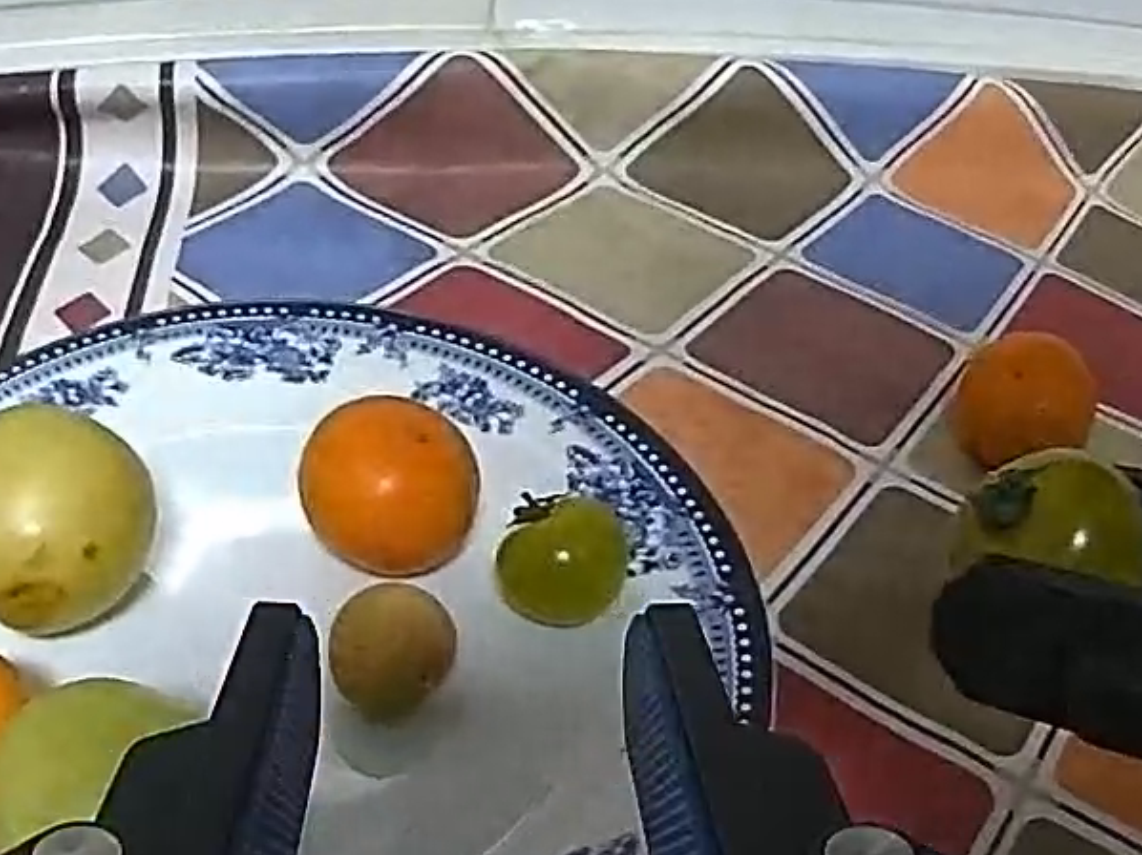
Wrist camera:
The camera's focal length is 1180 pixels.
is the small yellow fruit at 392,640 too wide for a gripper opening of 0.045 m?
[A] No [B] Yes
Answer: A
To sit in the horizontal centre of the image, should the small yellow fruit at 392,640 move right or left?
[A] left [B] right
Answer: B
